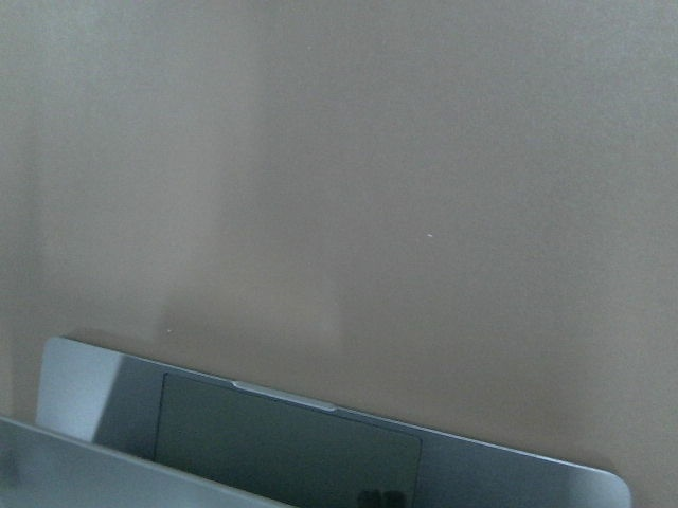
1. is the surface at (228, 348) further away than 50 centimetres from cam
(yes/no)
no
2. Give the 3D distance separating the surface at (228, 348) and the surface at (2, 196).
roughly 18.3 centimetres
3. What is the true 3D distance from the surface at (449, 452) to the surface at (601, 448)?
About 6.2 centimetres, straight-line.
